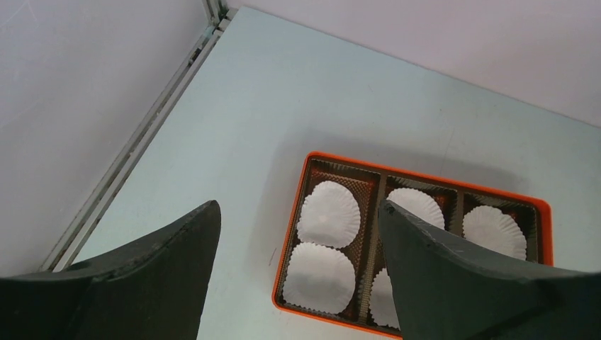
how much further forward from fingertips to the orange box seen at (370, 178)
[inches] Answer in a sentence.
In the pointing direction, the distance still to close between the jaws and the orange box seen at (370, 178) is 7.2 in.

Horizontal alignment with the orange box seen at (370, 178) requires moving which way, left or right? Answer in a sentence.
To center on the orange box seen at (370, 178), the arm must translate right.

